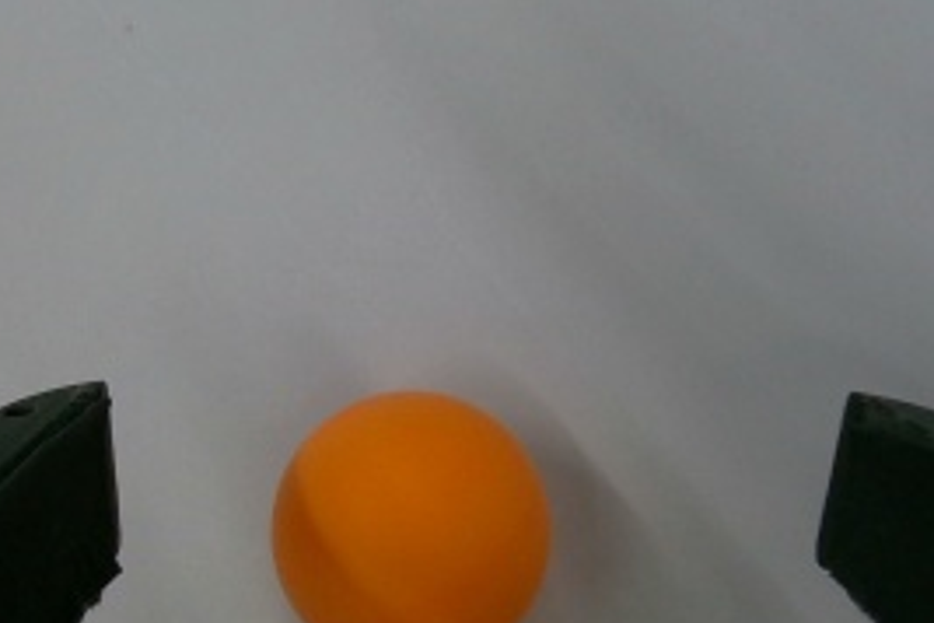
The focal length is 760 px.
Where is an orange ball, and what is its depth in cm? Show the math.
Location: (411, 509)
Endpoints: (274, 533), (547, 533)
Size in the image = 547 - 274 = 273 px
Physical size ≈ 3.9 cm
Depth = focal length · physical size / size in the image = 760 · 3.9 / 273 = 10.9 cm
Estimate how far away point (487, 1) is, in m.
0.167
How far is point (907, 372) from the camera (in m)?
0.129
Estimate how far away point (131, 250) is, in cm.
16.0
